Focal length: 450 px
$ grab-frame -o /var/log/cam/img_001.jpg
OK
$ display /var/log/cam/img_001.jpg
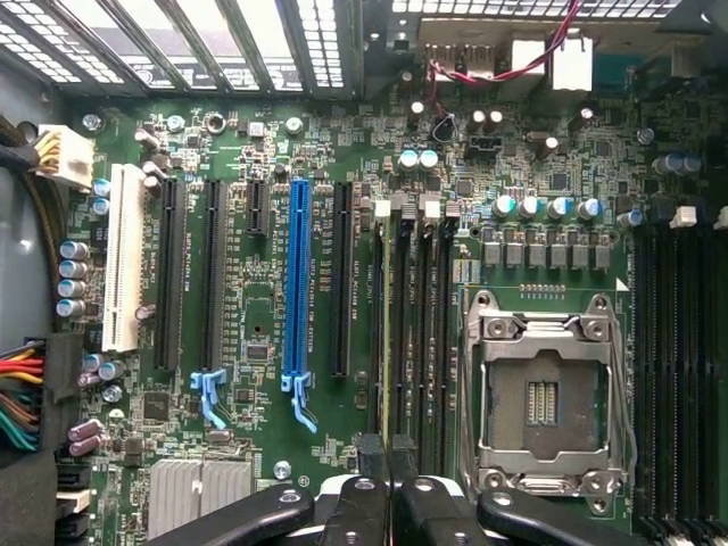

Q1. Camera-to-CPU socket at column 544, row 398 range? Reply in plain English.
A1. Along the camera's viewing axis, the CPU socket at column 544, row 398 is 8.3 inches out.

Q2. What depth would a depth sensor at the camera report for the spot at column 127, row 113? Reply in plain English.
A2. In camera coordinates, the spot at column 127, row 113 has a depth of 8.7 inches.

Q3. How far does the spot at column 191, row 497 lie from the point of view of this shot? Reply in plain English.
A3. The distance from the camera to the spot at column 191, row 497 is 8.0 inches.

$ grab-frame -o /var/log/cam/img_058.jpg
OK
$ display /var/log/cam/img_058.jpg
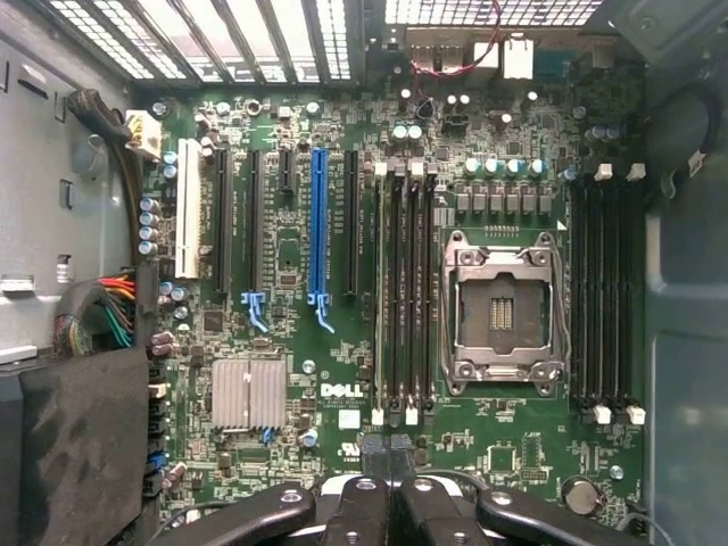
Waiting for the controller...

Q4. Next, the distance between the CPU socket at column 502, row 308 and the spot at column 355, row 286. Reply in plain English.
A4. A string stretched from the CPU socket at column 502, row 308 to the spot at column 355, row 286 would measure 3.7 inches.

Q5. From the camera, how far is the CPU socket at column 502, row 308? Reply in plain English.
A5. The z-distance from the camera to the CPU socket at column 502, row 308 is 11.1 inches.

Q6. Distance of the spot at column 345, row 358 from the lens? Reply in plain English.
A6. The distance from the camera to the spot at column 345, row 358 is 11.2 inches.

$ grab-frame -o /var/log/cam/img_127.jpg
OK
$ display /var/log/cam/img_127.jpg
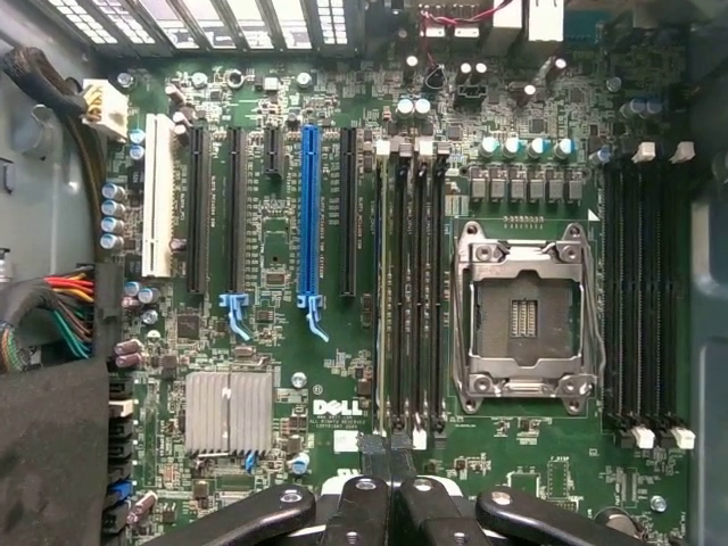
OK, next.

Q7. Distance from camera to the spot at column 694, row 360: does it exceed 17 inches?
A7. Nope.

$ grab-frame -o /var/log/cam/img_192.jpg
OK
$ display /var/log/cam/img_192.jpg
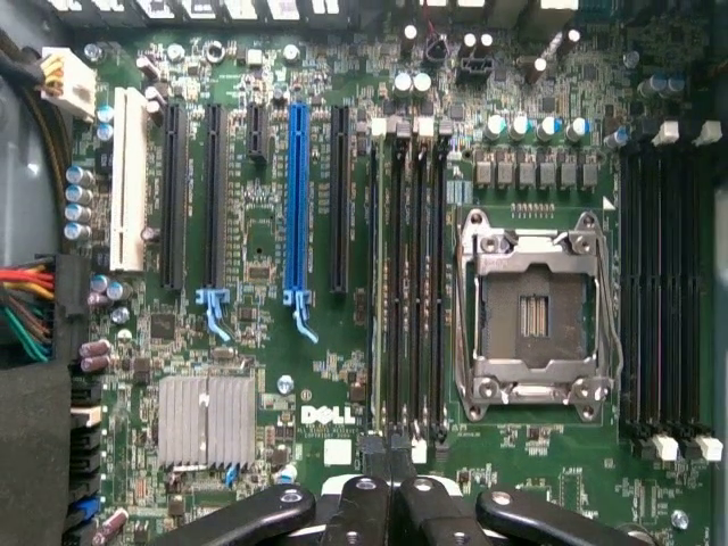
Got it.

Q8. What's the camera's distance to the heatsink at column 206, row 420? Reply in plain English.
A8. From the lens, the heatsink at column 206, row 420 is about 8.4 inches away.

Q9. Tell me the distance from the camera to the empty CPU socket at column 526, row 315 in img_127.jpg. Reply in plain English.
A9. The z-distance from the camera to the empty CPU socket at column 526, row 315 in img_127.jpg is 9.5 inches.

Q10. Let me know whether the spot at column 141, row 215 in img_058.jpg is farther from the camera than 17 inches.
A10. Nope.

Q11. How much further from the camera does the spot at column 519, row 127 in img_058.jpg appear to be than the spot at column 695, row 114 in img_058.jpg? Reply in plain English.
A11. Behind the spot at column 695, row 114 in img_058.jpg, at a greater camera distance, sits the spot at column 519, row 127 in img_058.jpg, by 1.8 inches.

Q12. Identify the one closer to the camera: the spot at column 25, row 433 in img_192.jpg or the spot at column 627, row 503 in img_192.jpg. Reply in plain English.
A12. In the depth comparison of the spot at column 25, row 433 in img_192.jpg and the spot at column 627, row 503 in img_192.jpg, the closer one is the spot at column 25, row 433 in img_192.jpg.

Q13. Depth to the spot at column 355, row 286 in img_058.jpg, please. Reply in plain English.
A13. The camera is separated from the spot at column 355, row 286 in img_058.jpg by 11.1 inches.

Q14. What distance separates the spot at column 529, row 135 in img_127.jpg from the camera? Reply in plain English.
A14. Along the camera's viewing axis, the spot at column 529, row 135 in img_127.jpg is 9.7 inches out.

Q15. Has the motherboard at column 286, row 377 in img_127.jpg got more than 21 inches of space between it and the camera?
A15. Nope.

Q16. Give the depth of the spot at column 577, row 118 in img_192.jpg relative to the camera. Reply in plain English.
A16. The spot at column 577, row 118 in img_192.jpg appears at a camera distance of 8.8 inches.

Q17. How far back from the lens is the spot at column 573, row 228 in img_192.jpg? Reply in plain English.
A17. From where the picture was taken, the spot at column 573, row 228 in img_192.jpg is about 8.8 inches away.

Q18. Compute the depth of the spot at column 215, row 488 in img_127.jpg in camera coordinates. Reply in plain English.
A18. The spot at column 215, row 488 in img_127.jpg sits 9.6 inches from the camera.

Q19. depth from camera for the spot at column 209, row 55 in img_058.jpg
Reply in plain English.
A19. The camera is separated from the spot at column 209, row 55 in img_058.jpg by 9.9 inches.

